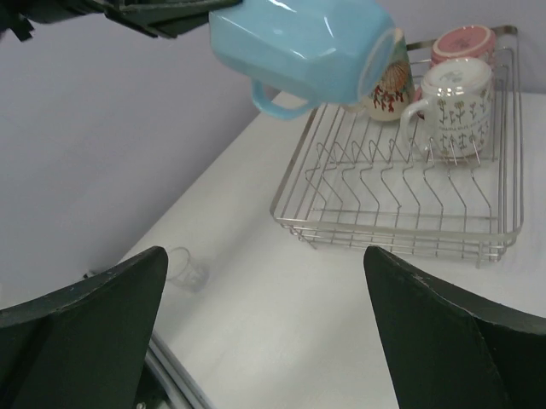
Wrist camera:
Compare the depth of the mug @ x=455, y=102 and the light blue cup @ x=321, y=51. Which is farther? The mug, I'd say.
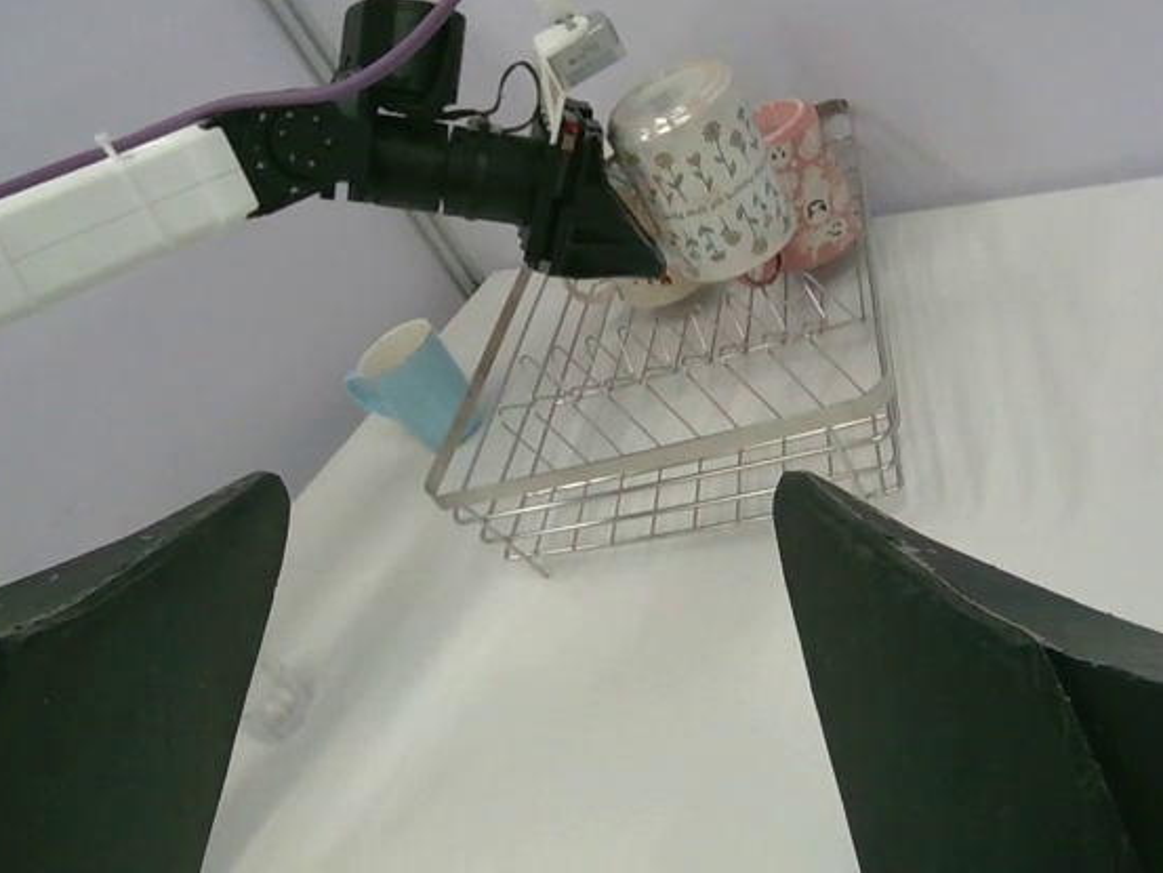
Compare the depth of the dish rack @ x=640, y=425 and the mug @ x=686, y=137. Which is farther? The dish rack, I'd say.
